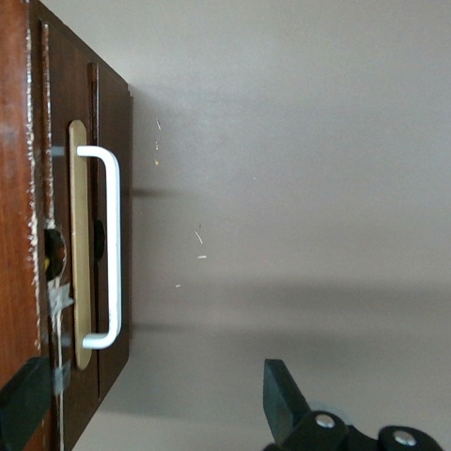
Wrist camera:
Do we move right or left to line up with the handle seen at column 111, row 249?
Left.
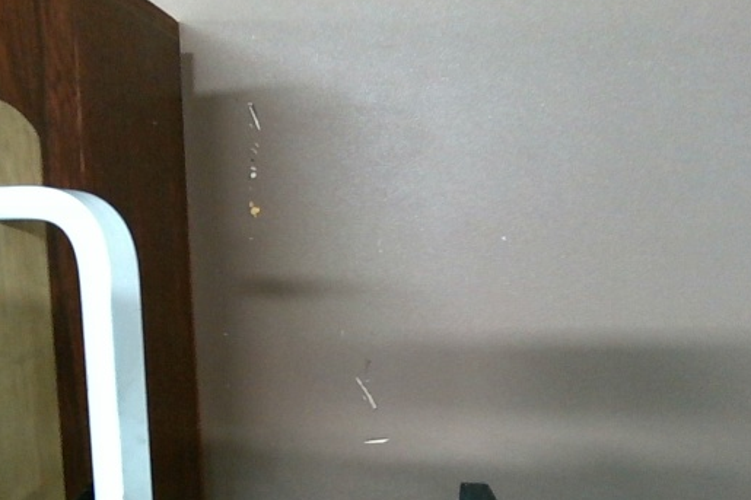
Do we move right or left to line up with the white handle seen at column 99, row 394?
Left.
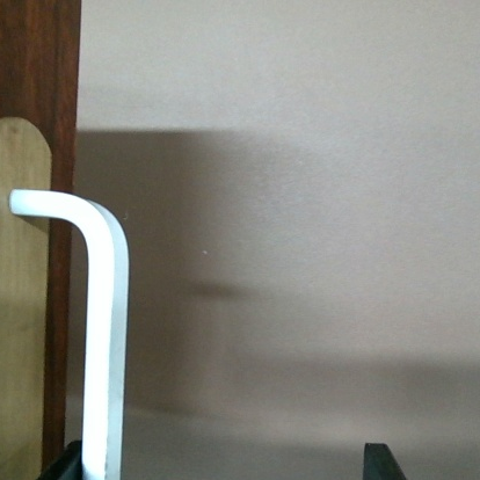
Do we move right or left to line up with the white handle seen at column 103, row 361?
Left.
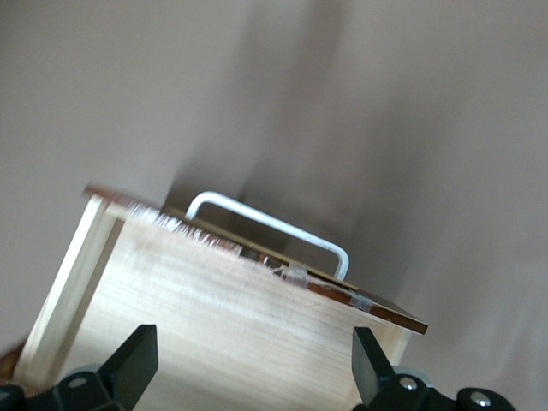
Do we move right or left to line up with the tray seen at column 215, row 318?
Left.
